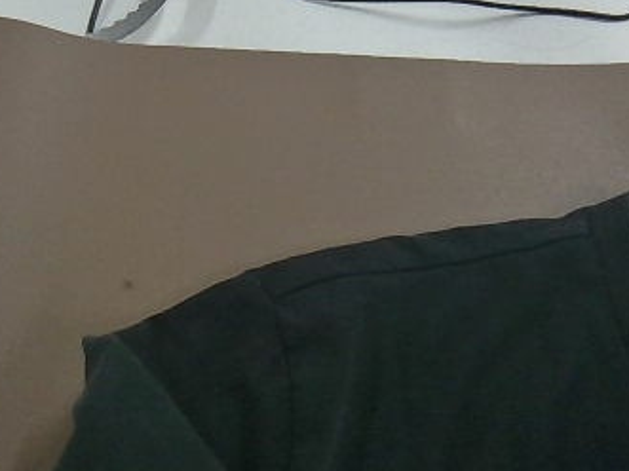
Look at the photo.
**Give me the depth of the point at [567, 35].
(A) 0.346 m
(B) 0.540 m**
B

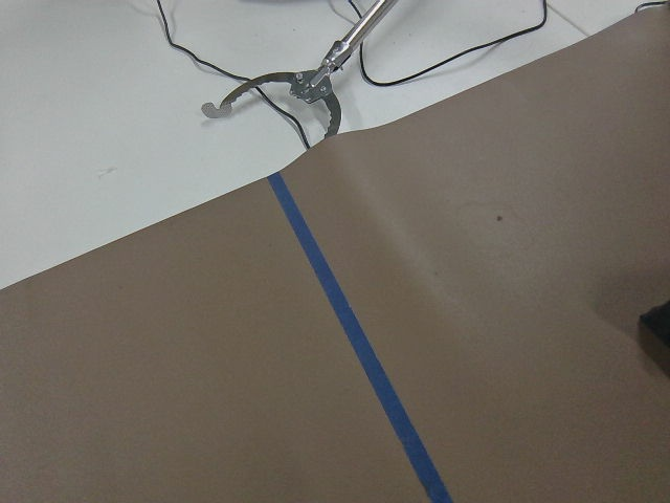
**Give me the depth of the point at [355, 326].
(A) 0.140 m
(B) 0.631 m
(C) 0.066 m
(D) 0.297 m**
D

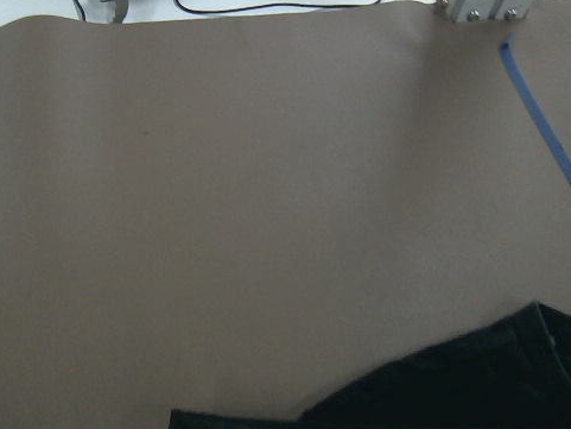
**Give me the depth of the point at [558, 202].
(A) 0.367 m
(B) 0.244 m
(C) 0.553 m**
A

